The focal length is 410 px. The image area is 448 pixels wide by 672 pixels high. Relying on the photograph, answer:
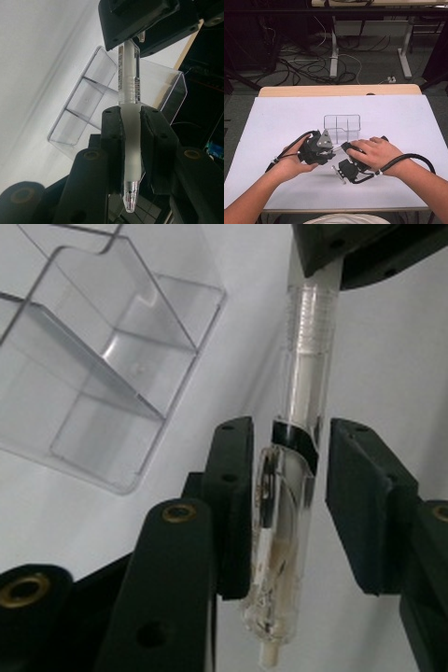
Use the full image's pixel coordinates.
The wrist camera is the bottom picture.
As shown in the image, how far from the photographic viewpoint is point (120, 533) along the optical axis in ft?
0.666

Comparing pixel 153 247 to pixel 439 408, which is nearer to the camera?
pixel 439 408

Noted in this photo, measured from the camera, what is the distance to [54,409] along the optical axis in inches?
5.64

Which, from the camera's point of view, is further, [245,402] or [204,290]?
[204,290]

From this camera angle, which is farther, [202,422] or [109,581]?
[202,422]

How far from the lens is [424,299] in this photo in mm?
196

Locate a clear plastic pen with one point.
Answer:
[307,364]

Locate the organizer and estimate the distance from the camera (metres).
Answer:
(83, 364), 0.148 metres

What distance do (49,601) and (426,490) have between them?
159 millimetres

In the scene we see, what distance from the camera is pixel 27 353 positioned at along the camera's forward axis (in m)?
0.125

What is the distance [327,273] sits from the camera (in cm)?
8.5

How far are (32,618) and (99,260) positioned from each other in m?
0.119

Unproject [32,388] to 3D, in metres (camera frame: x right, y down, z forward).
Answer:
(-0.059, -0.018, 0.132)

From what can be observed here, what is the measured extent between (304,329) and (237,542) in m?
0.048

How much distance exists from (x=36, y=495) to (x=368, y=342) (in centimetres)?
19.0

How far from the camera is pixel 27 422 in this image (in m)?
0.134

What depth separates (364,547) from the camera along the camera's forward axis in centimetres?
8.2

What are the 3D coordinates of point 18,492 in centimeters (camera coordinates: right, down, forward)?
(-11.0, 2.4, 22.8)

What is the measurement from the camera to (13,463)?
23.4 cm
